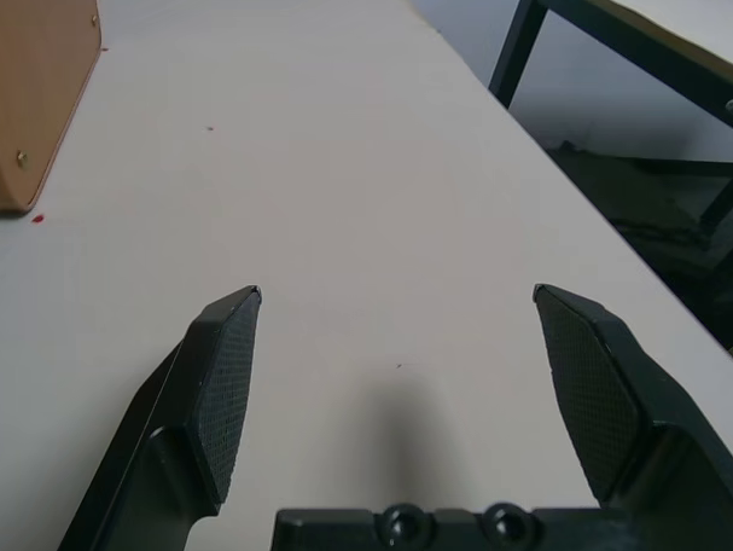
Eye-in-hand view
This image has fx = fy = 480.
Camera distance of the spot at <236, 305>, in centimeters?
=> 9.2 cm
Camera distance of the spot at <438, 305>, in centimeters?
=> 17.6 cm
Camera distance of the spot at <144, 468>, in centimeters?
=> 6.3 cm
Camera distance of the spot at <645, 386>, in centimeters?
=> 7.2 cm
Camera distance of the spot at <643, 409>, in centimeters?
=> 6.9 cm
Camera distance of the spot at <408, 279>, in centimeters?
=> 18.3 cm
